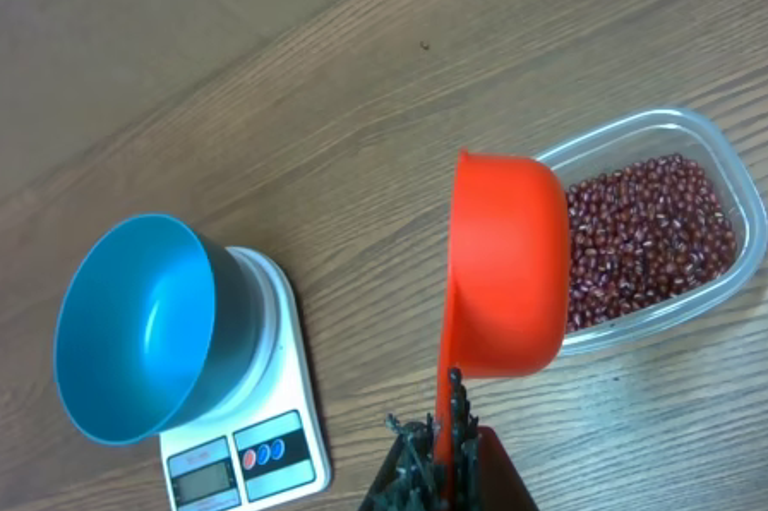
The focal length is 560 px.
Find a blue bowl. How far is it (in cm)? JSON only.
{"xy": [156, 323], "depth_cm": 47.3}
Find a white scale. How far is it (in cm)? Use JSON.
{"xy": [246, 456], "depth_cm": 43.4}
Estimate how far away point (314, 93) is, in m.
0.524
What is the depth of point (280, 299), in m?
0.452
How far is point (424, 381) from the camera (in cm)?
41.1
